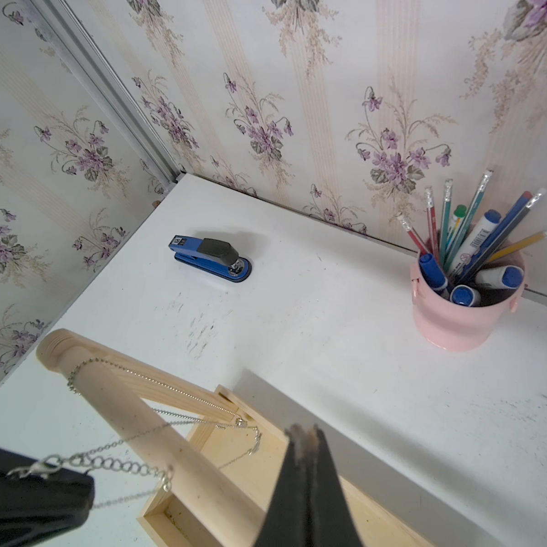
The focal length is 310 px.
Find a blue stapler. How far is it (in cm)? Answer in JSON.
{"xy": [209, 255], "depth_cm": 46.9}
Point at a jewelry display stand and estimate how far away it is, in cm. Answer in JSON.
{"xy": [209, 511], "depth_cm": 12.9}
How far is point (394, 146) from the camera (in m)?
0.36
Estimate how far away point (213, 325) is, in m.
0.47
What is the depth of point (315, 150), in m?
0.43
